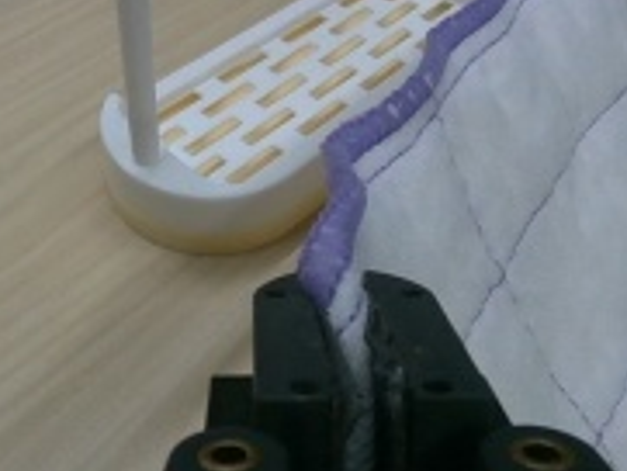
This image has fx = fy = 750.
Say the depth of the spot at [486, 451]. Use a full sentence.
The scene depth at the spot at [486, 451] is 70 mm.
Tell me the distance from the viewpoint to the spot at [528, 303]. Use a full sentence.
The camera sees the spot at [528, 303] at a depth of 162 mm.
Estimate depth: the spot at [576, 95]. Use a full sentence.
The spot at [576, 95] sits 185 mm from the camera.
Which has more distance from the camera: the spot at [181, 223] or the spot at [389, 264]? Use a full sentence.
Ranking the spot at [389, 264] and the spot at [181, 223] by depth, the farther comes out as the spot at [181, 223].
Looking at this photo, what's the depth of the spot at [368, 240]? Use a full sentence.
Looking through the camera, the spot at [368, 240] is about 120 mm away.
How far away does the spot at [195, 19] sit from the point where this was shot? Use a full sentence.
The distance between the lens and the spot at [195, 19] is 294 mm.
Tell me the distance between the spot at [486, 451] and the spot at [528, 303]. Use a full sentence.
The actual distance between the spot at [486, 451] and the spot at [528, 303] is close to 97 mm.
The spot at [368, 240] from the spot at [576, 95], distance? Use a full sentence.
From the spot at [368, 240] to the spot at [576, 95] it is 91 mm.
